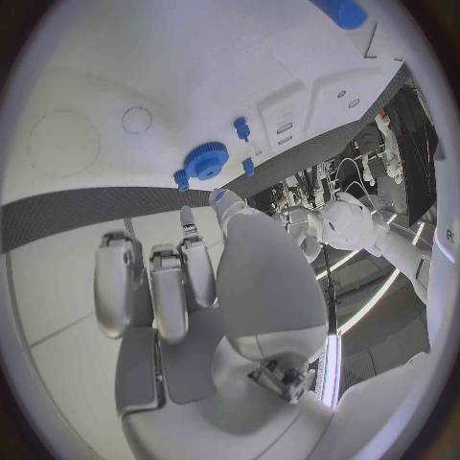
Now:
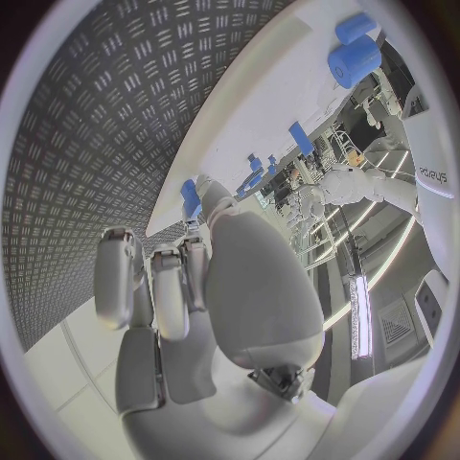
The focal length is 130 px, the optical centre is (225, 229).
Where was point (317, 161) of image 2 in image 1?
[310, 193]
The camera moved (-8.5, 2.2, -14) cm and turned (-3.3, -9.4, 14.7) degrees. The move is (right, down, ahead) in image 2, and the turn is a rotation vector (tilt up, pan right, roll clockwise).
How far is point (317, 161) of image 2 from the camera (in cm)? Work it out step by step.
Match in image 1: (310, 193)
Lens distortion: too large to triangulate
Depth ≈ 70.6 cm
